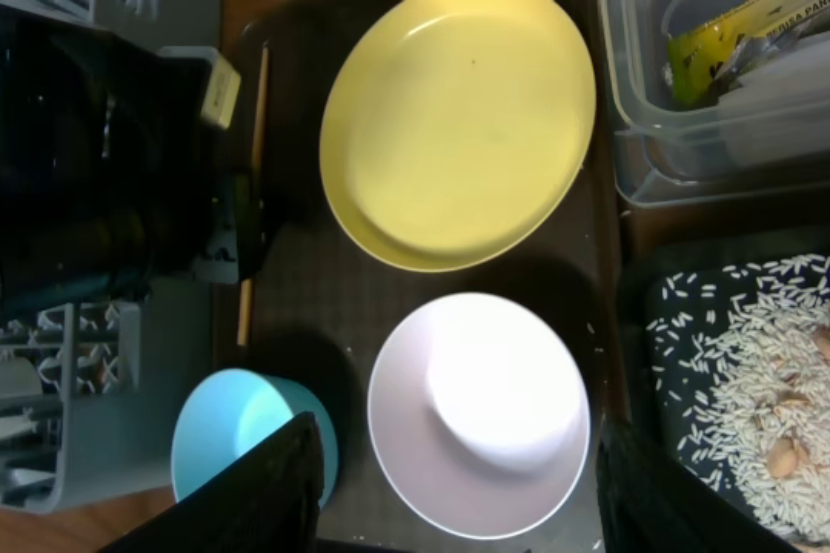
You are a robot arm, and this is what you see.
Would the round yellow plate at x=460, y=109 come within reach after the fingertips travel 7.5 inches straight toward it?
A. No
B. Yes
A. No
If the robot picked up the round yellow plate at x=460, y=109 and carried it over to the light blue bowl at x=240, y=404, would it move up or down in the image?
A. up
B. down
B. down
To get to the round yellow plate at x=460, y=109, must the light blue bowl at x=240, y=404 move right or left in the picture?
A. right
B. left
A. right
